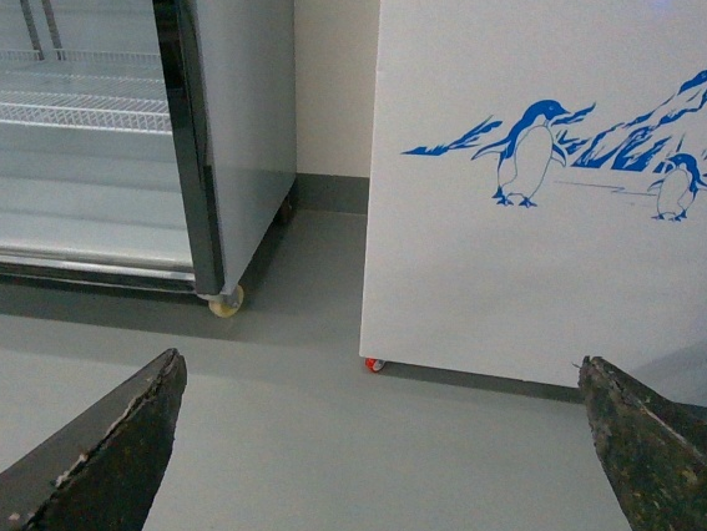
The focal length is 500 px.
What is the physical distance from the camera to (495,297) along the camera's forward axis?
0.660 m

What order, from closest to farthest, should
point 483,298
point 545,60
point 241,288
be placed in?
point 545,60
point 483,298
point 241,288

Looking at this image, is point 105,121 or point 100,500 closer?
point 100,500

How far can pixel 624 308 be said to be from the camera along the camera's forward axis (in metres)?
0.636

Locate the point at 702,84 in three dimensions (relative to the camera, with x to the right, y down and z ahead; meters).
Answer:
(0.338, -0.176, 0.489)

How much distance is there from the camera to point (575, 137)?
0.539m

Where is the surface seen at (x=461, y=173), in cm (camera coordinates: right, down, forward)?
(12.6, -10.6, 58.2)

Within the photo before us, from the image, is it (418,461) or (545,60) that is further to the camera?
(418,461)

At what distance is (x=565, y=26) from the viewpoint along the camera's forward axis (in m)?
0.487

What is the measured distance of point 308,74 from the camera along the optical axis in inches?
45.13

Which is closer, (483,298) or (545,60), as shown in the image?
(545,60)

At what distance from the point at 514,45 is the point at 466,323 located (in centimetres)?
35.4

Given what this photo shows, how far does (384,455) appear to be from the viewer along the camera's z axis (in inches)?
28.02

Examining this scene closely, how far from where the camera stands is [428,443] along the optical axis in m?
0.726

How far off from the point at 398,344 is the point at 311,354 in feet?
0.697

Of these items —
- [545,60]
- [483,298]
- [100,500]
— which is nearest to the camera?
[100,500]

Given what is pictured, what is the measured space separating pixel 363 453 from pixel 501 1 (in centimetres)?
58.9

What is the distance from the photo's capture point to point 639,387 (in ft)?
0.286

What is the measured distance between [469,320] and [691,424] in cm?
61.9

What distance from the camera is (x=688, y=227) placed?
0.568 m

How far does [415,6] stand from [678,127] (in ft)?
0.968

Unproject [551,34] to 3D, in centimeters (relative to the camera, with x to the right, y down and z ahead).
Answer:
(19.4, -22.7, 49.2)

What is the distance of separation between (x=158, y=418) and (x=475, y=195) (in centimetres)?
55.0
